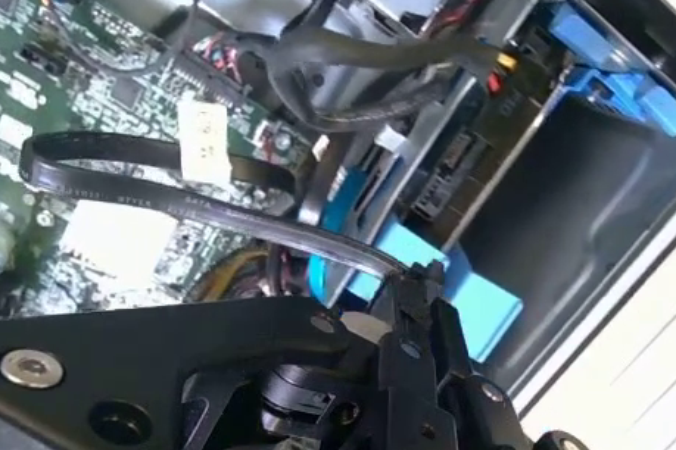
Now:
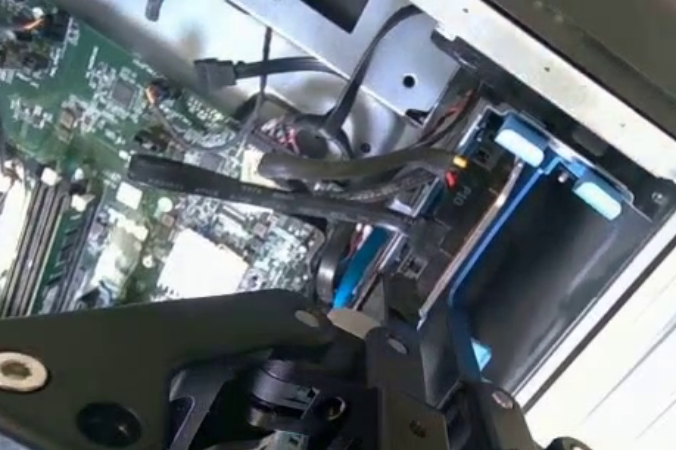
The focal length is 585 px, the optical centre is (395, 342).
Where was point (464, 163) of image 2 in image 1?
[512, 63]
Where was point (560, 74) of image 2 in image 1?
out of view
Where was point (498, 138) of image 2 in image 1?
[556, 30]
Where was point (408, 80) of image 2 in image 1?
out of view
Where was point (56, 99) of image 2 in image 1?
out of view
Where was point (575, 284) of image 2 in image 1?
[600, 222]
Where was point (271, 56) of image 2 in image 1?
out of view
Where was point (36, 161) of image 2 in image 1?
out of view
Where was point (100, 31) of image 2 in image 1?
out of view
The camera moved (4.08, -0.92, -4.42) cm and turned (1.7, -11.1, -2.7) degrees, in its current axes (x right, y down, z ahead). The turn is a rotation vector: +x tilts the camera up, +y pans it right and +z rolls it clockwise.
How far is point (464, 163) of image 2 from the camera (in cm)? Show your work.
Same point in image 1: (512, 63)
Lens distortion: small
Without the rotation = (512, 63) rotated by (-1.7, 11.1, 2.7) degrees = (647, 76)
Parallax in x = 647 − 464 = 183 px
Pixels from centre = 647 − 395 = 252 px
Depth = (focal length × move right − pixels from centre × move ahead) / parallax = (585 × 4.08 − 252 × (-4.42)) / 183 = (2386.8 − (-1113.84)) / 183 = 3500.64 / 183 = 19.1 cm
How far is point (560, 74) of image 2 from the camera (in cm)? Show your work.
Same point in image 1: out of view, so can't triangulate
Depth ≈ 16.6 cm
